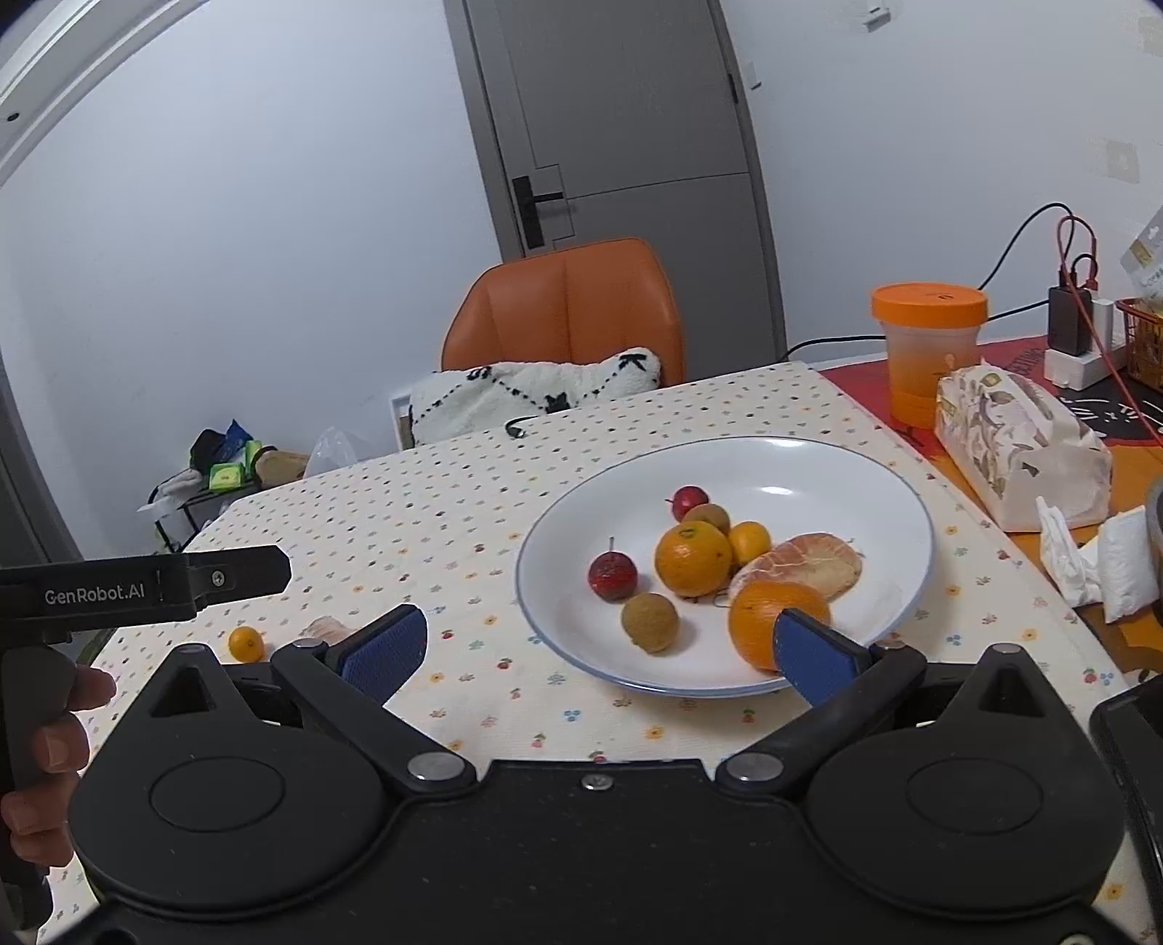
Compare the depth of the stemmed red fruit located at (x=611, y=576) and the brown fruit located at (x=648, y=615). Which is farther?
stemmed red fruit
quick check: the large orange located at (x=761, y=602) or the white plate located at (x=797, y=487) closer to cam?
large orange
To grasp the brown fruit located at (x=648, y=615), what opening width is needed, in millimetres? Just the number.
23
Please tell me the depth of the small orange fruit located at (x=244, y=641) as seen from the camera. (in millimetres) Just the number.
283
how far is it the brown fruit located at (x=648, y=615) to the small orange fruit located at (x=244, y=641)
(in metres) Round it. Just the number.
0.26
